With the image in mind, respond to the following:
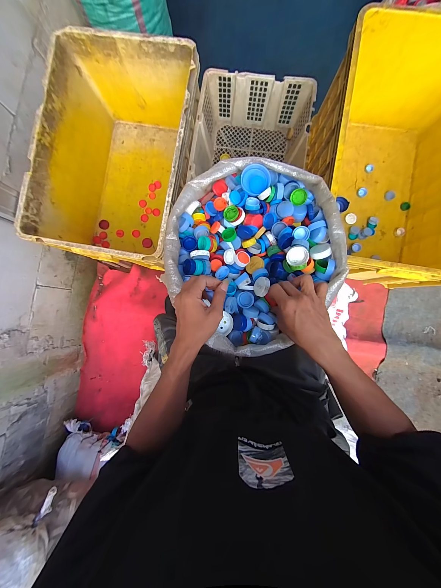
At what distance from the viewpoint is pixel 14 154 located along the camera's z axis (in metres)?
0.77

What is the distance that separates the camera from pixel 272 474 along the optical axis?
25.0 cm

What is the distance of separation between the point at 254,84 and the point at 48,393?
1639 millimetres

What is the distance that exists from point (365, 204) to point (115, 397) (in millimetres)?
1693

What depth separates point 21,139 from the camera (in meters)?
0.79

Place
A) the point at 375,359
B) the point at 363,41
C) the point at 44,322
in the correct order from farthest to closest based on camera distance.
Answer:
the point at 375,359
the point at 44,322
the point at 363,41

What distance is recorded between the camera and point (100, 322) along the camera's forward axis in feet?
4.38

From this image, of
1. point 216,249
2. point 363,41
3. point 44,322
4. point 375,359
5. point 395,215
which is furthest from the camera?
point 375,359

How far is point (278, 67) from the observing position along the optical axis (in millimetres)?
1155

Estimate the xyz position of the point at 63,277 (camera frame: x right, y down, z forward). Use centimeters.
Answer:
(-80.1, -8.6, 108.8)

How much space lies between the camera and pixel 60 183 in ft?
2.29

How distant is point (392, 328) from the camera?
49.10 inches

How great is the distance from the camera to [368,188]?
78.9cm

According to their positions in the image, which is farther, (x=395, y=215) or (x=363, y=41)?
(x=395, y=215)

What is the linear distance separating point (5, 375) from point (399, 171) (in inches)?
69.49

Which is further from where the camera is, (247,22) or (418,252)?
(247,22)

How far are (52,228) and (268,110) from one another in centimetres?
84.1

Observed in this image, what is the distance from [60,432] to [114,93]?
5.639 ft

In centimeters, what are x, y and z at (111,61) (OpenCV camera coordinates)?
(-33.6, -71.6, 65.5)

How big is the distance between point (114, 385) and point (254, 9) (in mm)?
2502

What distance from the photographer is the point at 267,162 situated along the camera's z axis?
41.8 centimetres

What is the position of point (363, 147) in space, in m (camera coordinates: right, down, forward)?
(0.544, -0.557, 0.810)

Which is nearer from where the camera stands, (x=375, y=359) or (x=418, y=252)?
(x=418, y=252)
